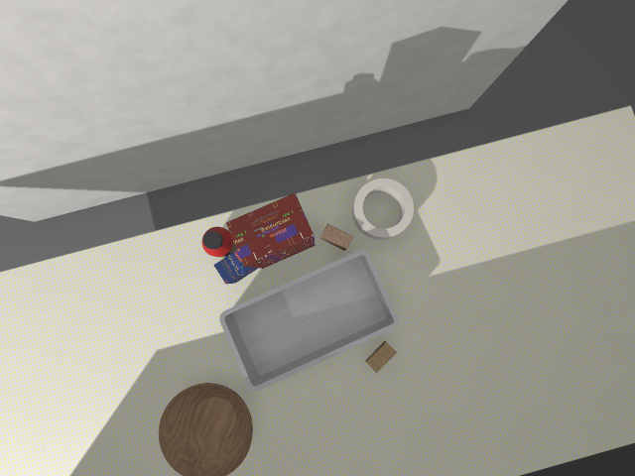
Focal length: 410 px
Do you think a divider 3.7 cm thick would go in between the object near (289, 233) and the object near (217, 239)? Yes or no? no
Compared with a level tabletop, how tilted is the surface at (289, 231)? 0°
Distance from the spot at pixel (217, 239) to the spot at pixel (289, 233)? 15.4 cm
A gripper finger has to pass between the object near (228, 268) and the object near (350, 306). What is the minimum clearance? 4.0 cm
